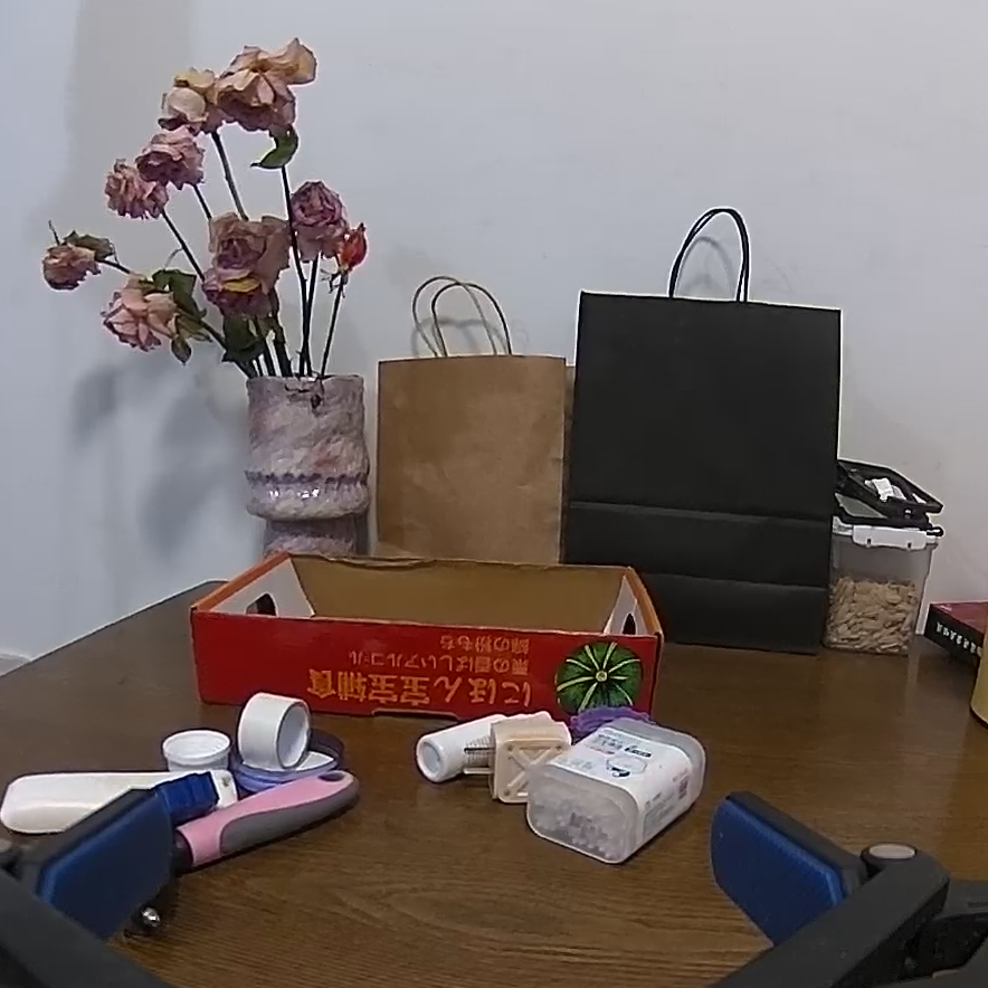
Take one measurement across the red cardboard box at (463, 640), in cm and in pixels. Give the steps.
Physical size ≈ 33.2 cm
Endpoints: (191, 628), (662, 649)
Size in the image = √((662 - 191)² + (649 - 628)²) = 471 px
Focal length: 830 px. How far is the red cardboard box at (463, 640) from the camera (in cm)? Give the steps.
Distance = focal length · physical size / size in the image = 830 · 33.2 / 471 = 58.5 cm
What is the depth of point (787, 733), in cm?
56.6
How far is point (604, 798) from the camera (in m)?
0.398
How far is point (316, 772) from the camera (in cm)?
45.7
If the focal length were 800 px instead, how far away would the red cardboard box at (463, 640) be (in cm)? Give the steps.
Distance = focal length · physical size / size in the image = 800 · 33.2 / 471 = 56.4 cm
